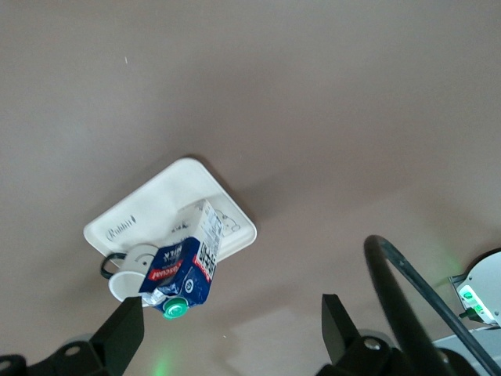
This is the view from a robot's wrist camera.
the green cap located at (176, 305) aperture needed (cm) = 3.5
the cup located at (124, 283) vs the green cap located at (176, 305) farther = cup
